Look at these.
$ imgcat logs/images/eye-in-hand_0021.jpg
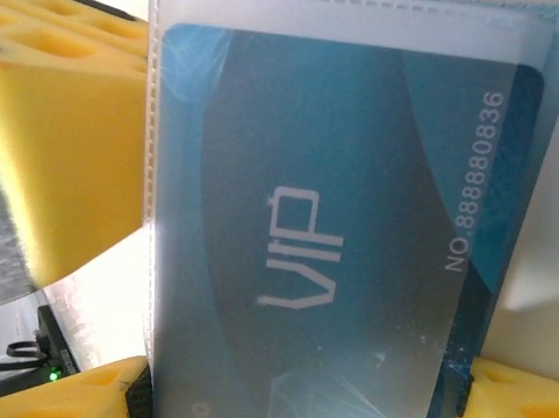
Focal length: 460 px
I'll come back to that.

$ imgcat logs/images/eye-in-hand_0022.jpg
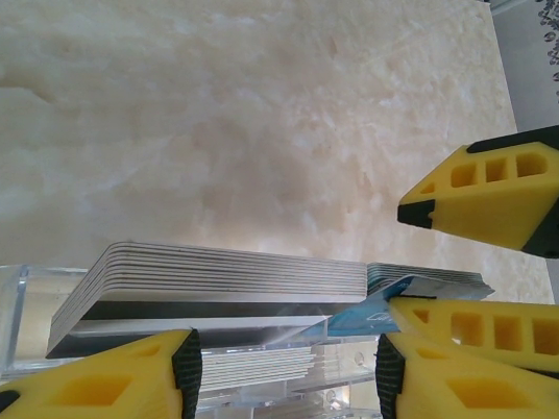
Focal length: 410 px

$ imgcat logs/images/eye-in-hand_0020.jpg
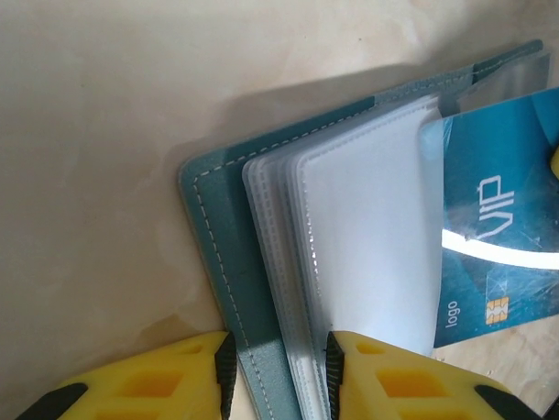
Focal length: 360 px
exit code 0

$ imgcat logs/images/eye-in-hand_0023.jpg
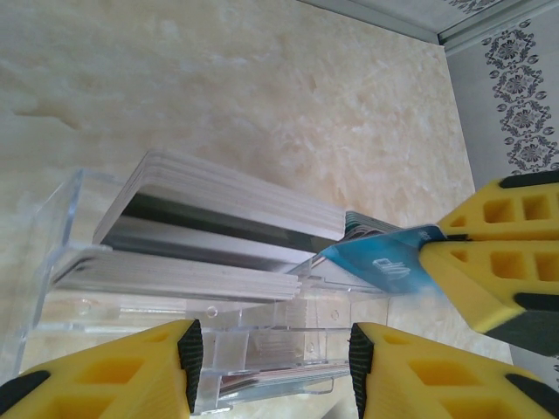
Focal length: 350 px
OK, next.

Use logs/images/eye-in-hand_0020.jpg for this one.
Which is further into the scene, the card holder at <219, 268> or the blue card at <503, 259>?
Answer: the blue card
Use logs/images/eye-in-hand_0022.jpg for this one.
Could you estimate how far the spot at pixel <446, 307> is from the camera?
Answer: 0.140 m
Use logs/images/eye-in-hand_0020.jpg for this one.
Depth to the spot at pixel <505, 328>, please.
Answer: 0.132 m
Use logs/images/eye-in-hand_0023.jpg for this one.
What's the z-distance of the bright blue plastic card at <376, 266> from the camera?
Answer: 0.167 m
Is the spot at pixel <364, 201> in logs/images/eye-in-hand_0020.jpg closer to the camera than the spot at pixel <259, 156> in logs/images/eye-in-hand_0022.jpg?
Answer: yep
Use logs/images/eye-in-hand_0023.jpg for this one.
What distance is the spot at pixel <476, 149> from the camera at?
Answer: 0.638 m
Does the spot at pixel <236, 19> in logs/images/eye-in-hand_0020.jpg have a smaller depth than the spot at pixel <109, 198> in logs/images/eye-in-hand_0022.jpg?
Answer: yep
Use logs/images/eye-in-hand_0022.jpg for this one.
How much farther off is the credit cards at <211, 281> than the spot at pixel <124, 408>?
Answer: 0.041 m
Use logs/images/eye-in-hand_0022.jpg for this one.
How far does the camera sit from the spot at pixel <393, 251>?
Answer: 0.347 m
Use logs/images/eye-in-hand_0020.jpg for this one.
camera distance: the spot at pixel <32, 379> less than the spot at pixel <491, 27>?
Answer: yep
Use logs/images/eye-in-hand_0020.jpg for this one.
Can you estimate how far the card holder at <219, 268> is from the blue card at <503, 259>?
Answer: 0.096 m
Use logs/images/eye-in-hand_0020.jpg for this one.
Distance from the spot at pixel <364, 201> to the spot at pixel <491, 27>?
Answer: 0.094 m
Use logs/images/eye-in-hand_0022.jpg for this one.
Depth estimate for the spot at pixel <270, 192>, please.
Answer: 0.269 m
